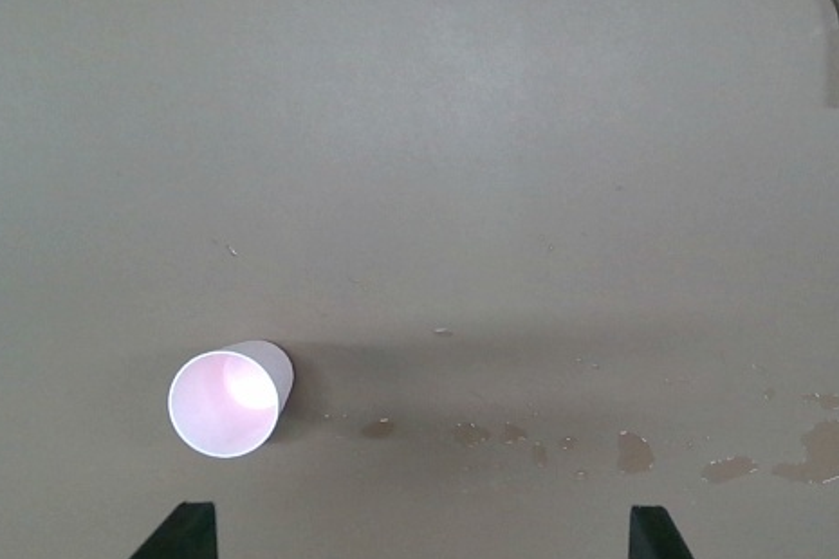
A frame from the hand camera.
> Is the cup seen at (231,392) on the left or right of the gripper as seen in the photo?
It's left for the cup seen at (231,392).
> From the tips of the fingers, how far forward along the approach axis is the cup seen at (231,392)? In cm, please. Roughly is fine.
It's 39cm.
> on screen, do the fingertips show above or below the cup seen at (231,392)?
In the photo, the fingertips are below the cup seen at (231,392).
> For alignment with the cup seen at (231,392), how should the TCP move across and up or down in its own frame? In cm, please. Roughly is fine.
It's 18cm left and 8cm down in the gripper's frame.
